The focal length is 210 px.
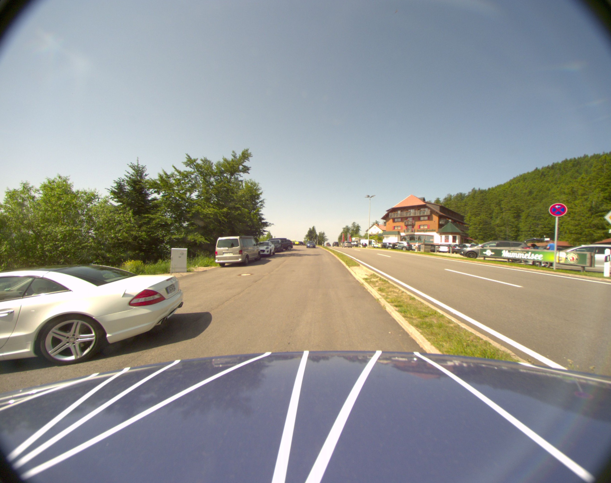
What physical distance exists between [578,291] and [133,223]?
67.2 feet

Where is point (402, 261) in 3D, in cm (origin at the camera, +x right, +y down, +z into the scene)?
(677, 126, 1517)

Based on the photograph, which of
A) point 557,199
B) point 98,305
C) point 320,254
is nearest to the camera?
point 98,305

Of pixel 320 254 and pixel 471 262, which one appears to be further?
pixel 320 254

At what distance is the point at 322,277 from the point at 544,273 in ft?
32.8

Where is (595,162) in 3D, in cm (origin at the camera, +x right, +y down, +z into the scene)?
(5990, -1681, 4453)

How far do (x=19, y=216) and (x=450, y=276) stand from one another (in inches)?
794

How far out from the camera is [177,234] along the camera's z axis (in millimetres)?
15704

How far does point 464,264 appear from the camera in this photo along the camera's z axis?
43.8 ft

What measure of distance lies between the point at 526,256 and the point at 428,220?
224 ft

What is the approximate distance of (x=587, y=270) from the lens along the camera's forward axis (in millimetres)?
10840

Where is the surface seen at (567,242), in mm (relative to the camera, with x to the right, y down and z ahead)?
(53554, -260, 44026)

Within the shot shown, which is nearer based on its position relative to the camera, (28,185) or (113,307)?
(113,307)

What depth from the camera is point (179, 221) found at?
1767cm

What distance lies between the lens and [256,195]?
26770 millimetres

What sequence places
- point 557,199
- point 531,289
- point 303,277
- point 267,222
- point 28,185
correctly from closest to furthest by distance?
point 531,289, point 303,277, point 28,185, point 267,222, point 557,199

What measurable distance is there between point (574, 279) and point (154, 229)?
22.9m

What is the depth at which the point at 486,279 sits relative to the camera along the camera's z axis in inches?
335

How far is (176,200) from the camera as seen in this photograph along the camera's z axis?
630 inches

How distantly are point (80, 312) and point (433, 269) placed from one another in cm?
1285

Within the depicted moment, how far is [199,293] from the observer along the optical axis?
7.43 meters

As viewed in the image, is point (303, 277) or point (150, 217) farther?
point (150, 217)

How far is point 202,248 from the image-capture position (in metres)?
17.5
